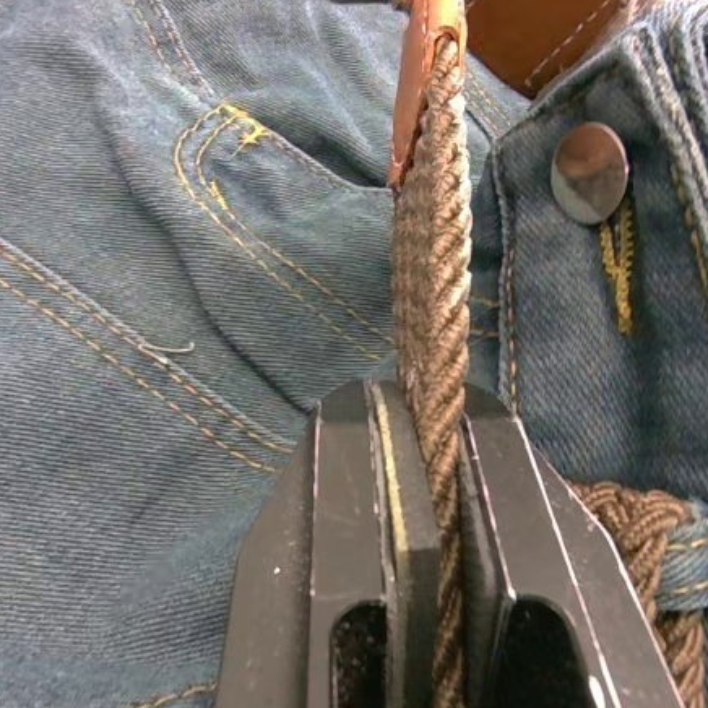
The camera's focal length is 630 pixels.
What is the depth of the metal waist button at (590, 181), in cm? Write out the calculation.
Real size ≈ 1.6 cm
Edges: (590, 122), (590, 224)
Size in pixels = 224 − 122 = 102 px
Distance from the camera = focal length × real size / size in pixels = 630 × 1.6 / 102 = 9.9 cm
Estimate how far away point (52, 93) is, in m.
0.17
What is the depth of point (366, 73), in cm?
19.8
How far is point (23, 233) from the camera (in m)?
0.15
